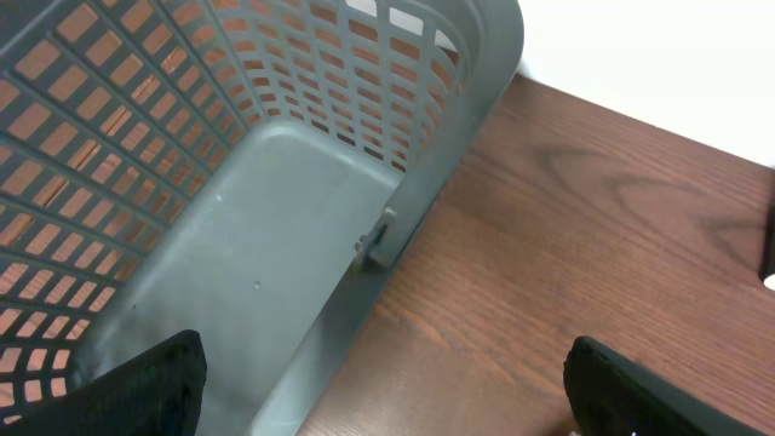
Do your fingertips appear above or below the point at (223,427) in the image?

The fingertips appear above the point at (223,427) in the image.

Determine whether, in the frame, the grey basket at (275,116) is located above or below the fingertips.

In the frame, the grey basket at (275,116) is above the fingertips.

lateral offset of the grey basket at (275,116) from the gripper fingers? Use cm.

13.5 centimeters to the left.

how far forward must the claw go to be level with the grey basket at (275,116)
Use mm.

Around 393 millimeters to go.

